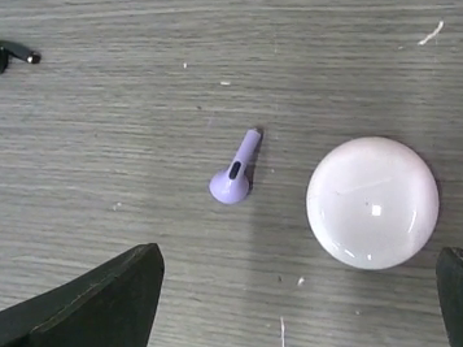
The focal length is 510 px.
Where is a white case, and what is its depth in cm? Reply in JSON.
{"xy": [372, 202], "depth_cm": 18.5}
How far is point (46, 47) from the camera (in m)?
0.246
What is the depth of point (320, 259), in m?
0.210
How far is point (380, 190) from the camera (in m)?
0.184
